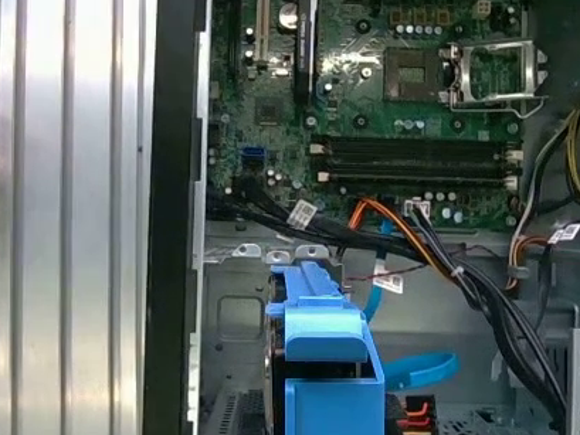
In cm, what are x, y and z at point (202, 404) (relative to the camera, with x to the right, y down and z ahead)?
(-6.9, 14.6, 44.0)

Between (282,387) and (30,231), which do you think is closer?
(282,387)

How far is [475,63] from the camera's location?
436mm

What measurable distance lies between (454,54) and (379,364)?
14.54 inches

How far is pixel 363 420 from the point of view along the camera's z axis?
0.375 ft

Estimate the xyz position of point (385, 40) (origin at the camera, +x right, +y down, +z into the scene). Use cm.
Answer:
(7.4, -13.8, 43.6)

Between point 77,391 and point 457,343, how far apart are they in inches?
12.09

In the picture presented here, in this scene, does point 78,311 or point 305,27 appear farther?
point 78,311

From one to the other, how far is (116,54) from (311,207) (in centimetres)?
22.0

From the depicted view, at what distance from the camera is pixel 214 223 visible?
0.442m

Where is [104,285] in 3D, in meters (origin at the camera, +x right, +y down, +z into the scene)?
(-0.149, 0.055, 0.451)

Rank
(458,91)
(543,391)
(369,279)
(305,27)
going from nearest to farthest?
(543,391) → (305,27) → (369,279) → (458,91)

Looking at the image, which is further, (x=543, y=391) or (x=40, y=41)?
(x=40, y=41)

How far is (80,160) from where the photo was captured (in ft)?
1.479

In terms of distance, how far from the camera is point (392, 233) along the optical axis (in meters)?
0.400

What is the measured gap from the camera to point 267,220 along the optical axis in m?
0.377

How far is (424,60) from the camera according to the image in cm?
43.4

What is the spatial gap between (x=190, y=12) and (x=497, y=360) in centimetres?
30.4

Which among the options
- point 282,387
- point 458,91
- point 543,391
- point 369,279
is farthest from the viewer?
point 458,91

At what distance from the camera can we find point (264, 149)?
0.427m

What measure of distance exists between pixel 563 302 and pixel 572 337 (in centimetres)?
8.3

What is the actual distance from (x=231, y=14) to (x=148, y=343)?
10.60 inches

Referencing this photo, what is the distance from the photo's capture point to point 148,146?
45.2cm
